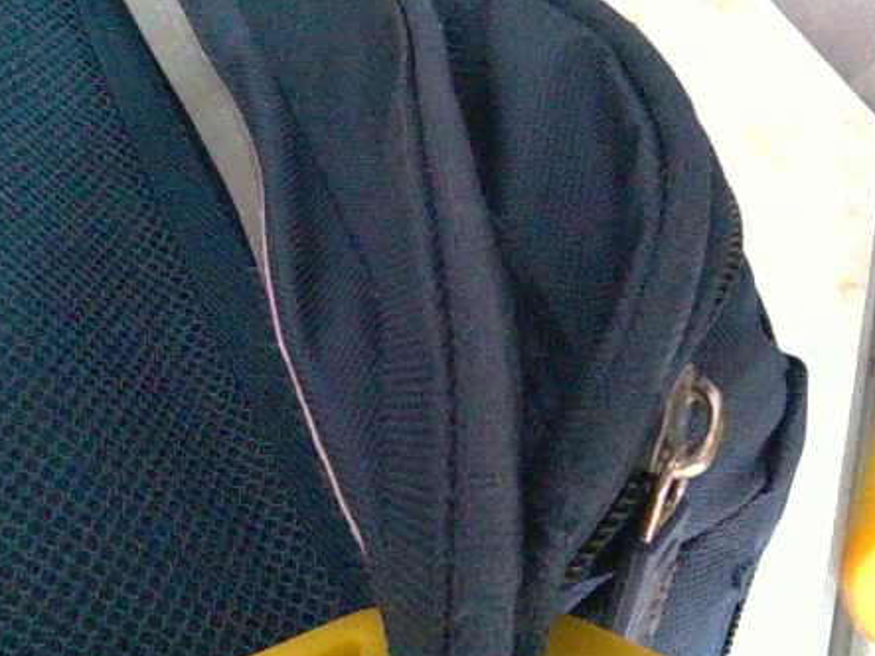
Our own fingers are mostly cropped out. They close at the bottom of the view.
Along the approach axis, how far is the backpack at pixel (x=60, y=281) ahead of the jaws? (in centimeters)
5.5
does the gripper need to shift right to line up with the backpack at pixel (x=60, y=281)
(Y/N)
N.
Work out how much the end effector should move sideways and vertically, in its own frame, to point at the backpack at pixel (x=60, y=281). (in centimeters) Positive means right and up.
-6.6, 2.7
